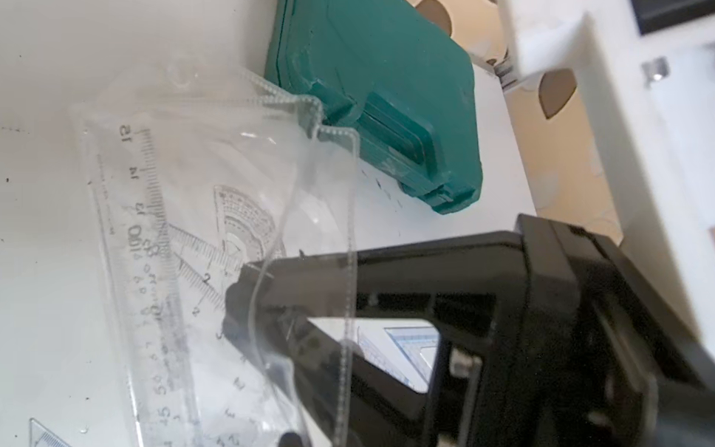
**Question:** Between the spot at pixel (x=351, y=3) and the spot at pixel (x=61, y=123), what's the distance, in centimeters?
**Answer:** 26.3 centimeters

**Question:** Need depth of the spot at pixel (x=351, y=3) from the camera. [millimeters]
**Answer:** 432 millimeters

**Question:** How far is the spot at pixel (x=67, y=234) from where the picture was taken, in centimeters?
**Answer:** 26.7 centimeters

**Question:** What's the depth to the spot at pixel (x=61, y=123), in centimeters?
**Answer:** 28.0 centimeters

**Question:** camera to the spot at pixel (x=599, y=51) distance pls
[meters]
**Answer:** 0.108 meters

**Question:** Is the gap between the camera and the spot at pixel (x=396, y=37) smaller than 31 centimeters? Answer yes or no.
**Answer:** No

